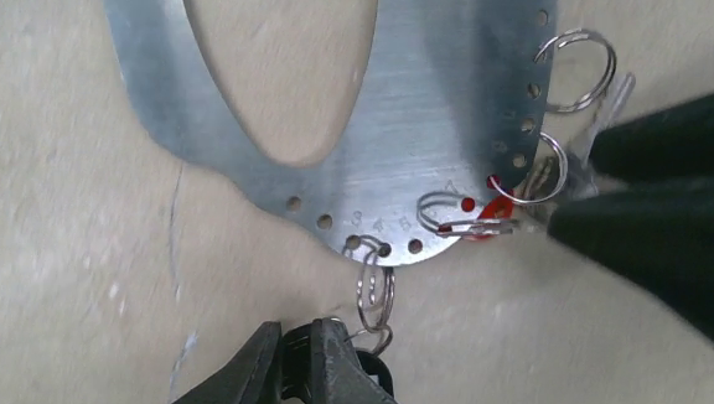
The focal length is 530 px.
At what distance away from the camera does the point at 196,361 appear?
0.471 ft

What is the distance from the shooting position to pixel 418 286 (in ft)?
0.509

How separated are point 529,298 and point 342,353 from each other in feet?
0.247

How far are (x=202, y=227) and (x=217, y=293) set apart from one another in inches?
0.73

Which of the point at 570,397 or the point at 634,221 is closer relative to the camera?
the point at 634,221

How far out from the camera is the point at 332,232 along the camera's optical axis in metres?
0.148

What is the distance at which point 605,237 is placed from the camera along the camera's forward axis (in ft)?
0.404

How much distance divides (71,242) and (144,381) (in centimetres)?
4.3

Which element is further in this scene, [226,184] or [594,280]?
[594,280]

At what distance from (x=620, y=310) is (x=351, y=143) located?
0.101m

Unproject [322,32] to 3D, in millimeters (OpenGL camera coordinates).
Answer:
(-9, 45, -146)

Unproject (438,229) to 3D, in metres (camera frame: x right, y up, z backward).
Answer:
(0.023, -0.008, -0.152)

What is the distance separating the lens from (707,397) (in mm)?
179

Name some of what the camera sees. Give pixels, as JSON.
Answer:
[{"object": "small split ring", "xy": [373, 296]}]

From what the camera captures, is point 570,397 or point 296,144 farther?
point 570,397

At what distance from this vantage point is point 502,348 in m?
0.162

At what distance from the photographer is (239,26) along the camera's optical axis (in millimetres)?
141

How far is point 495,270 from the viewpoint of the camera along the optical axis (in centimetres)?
15.9
